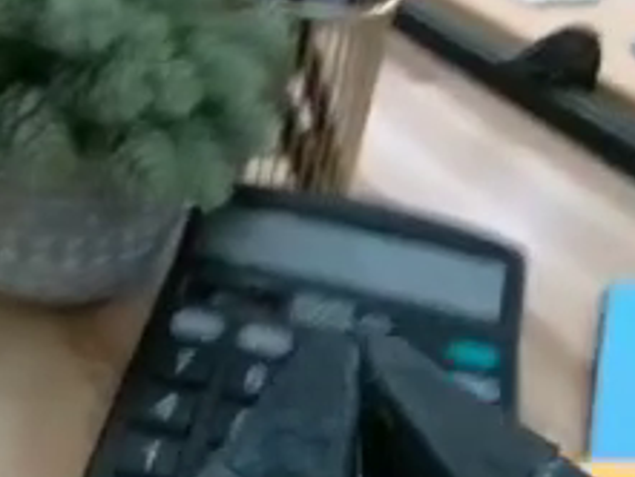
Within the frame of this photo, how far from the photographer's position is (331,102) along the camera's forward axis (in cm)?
37.0

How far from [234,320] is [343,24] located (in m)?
0.124

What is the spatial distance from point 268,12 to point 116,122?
0.250 feet

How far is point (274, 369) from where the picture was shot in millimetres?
278

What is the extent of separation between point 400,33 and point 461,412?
0.541 meters

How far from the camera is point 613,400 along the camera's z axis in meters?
0.326

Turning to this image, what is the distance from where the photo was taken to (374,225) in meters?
0.325

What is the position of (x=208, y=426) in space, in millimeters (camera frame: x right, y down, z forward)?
(-30, 52, 259)

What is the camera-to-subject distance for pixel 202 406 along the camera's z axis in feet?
0.869

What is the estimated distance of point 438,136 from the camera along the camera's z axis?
492 mm

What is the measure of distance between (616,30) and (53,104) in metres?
0.523

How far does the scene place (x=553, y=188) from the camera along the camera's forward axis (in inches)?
18.41

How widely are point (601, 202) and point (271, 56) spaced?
0.227 m

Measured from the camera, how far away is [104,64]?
0.837ft

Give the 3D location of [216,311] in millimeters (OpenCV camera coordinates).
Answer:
(-32, 23, 291)

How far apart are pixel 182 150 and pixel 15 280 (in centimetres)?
7.5

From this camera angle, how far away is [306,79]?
1.175 feet

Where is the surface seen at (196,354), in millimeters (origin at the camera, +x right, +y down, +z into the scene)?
(-36, 34, 276)
